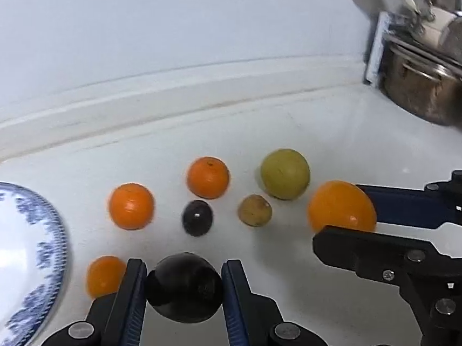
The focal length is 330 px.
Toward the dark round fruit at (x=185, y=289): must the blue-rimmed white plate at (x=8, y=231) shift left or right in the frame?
right
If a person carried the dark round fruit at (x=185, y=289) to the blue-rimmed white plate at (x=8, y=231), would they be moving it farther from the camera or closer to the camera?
farther
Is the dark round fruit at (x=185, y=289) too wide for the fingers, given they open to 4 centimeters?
no
